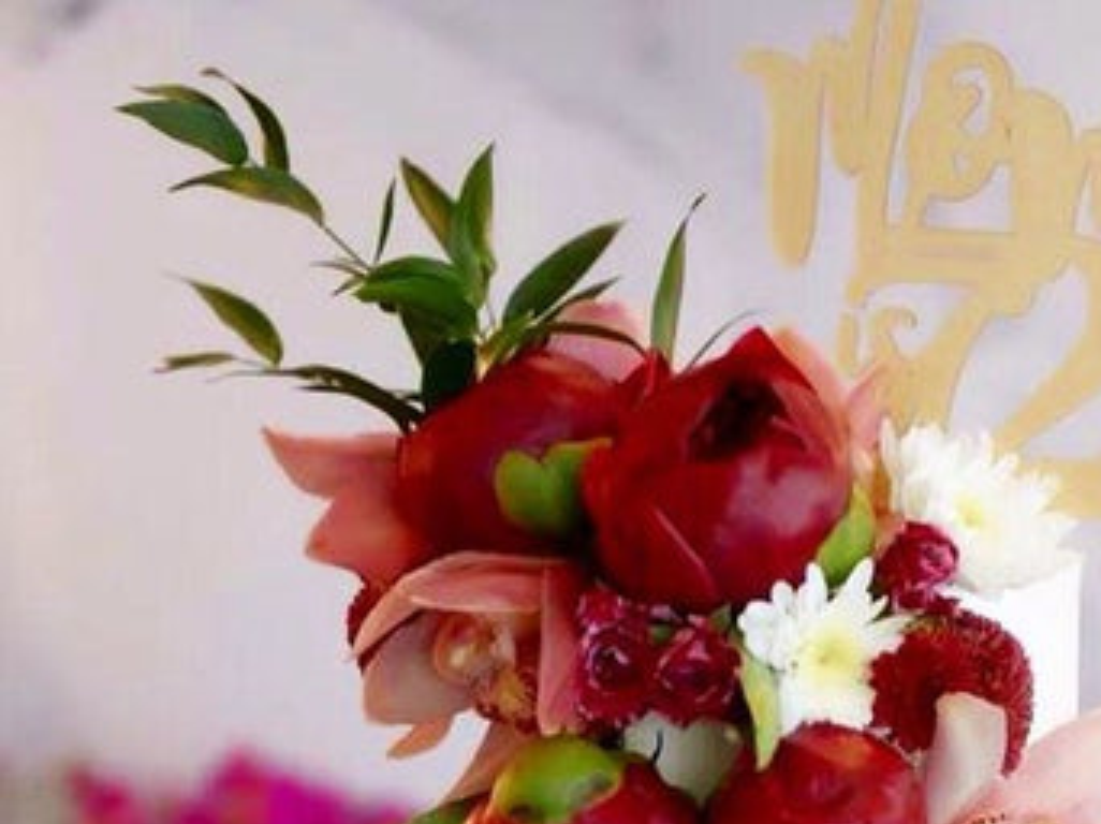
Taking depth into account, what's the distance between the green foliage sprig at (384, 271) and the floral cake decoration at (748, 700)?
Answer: about 0.4 feet
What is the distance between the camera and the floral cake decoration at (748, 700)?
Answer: about 4.1 feet
